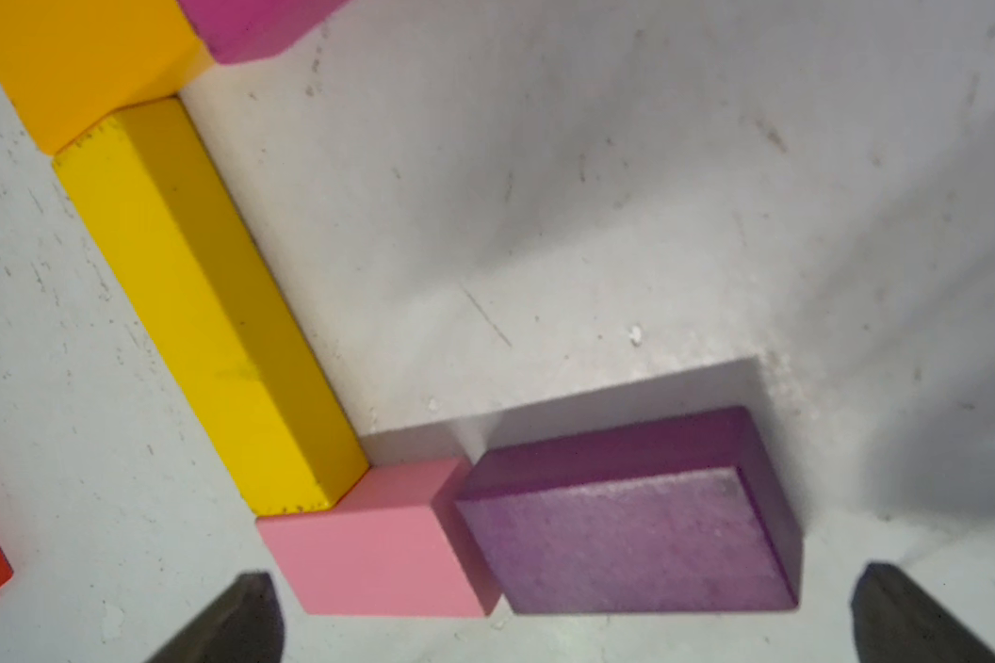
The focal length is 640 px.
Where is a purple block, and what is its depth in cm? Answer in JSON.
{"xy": [625, 520], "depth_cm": 11.1}
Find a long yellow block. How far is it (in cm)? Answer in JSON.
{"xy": [135, 170], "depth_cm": 12.7}
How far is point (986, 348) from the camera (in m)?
0.09
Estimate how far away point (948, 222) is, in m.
0.09
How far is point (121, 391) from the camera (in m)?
0.19
